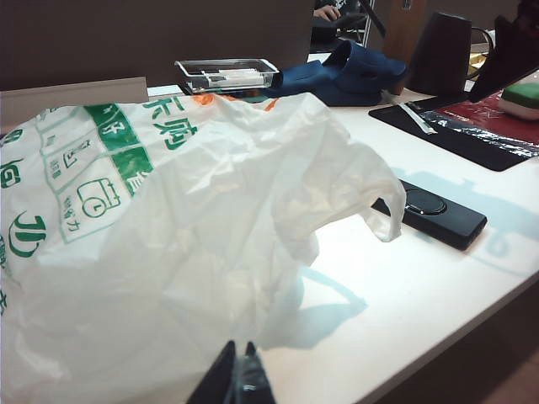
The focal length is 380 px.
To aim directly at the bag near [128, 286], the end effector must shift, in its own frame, down.
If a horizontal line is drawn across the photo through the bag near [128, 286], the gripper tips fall below it.
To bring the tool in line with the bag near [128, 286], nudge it left.
